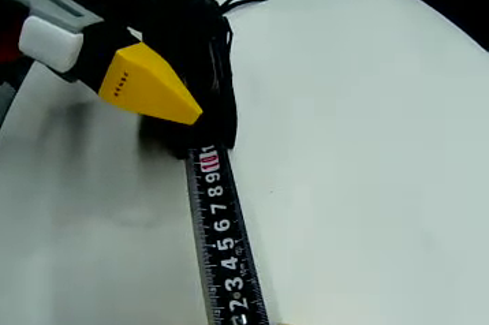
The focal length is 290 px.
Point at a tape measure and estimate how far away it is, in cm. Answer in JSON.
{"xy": [231, 283], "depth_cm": 12.3}
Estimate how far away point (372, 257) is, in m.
0.137
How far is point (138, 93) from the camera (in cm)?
12.3
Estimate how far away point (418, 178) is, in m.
0.159
